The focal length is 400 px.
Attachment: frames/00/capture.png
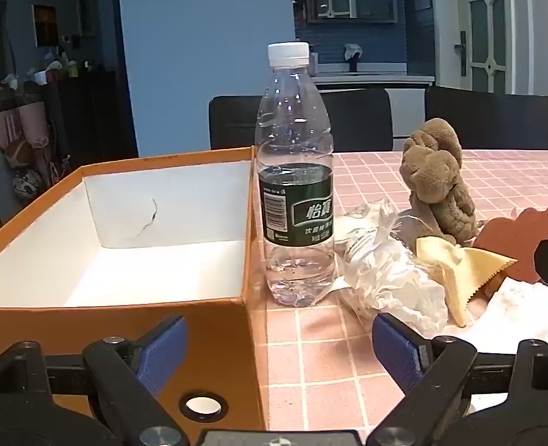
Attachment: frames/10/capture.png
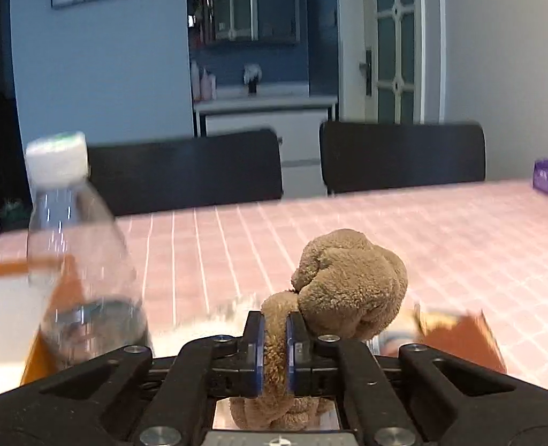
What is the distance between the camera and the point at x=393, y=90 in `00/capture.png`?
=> ~2043 millimetres
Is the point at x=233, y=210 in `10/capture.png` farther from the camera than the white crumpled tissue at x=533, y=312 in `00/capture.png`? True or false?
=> true
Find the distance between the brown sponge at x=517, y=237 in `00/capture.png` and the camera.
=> ~329 millimetres
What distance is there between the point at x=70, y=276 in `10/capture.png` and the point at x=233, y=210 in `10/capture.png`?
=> ~527 millimetres
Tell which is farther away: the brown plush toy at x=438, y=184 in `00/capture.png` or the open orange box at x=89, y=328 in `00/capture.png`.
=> the brown plush toy
